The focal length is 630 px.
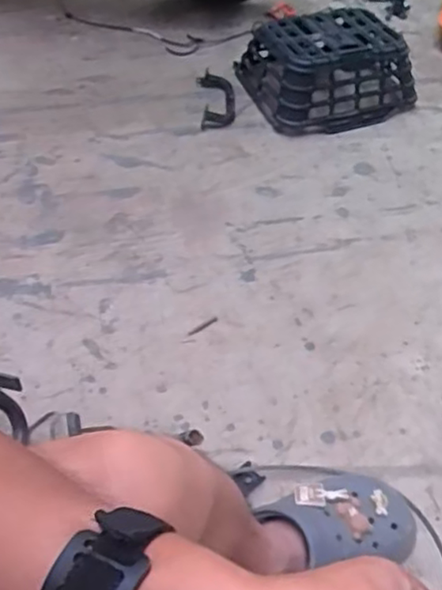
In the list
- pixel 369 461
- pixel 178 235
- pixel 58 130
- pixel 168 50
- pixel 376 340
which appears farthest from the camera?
pixel 168 50

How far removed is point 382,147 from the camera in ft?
3.81

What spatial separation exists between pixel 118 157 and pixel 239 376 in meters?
0.46

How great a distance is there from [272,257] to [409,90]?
18.89 inches

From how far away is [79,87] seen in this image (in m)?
1.18

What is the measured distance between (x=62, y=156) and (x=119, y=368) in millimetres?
414

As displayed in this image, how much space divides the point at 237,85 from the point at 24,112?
39.8 cm

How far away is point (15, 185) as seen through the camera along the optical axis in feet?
3.45

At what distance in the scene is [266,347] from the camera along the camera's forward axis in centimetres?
90.9

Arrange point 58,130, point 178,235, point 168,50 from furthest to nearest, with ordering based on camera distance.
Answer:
1. point 168,50
2. point 58,130
3. point 178,235

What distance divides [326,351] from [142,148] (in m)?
0.49

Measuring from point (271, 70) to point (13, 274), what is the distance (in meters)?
0.60

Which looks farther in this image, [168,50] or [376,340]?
[168,50]

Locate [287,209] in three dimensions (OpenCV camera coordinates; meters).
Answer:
(0.111, -0.142, 1.050)

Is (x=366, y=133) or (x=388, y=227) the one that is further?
(x=366, y=133)

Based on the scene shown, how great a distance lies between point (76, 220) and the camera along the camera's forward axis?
1011 millimetres

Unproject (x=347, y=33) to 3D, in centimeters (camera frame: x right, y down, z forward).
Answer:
(24.0, -49.6, 116.2)

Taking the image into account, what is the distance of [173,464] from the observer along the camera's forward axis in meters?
0.37

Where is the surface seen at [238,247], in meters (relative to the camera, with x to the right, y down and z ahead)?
(0.028, -0.076, 1.008)

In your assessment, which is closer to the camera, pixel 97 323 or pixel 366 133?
pixel 97 323

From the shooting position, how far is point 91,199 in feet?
3.44

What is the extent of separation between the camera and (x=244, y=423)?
843mm

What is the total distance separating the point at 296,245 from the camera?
101.1 centimetres
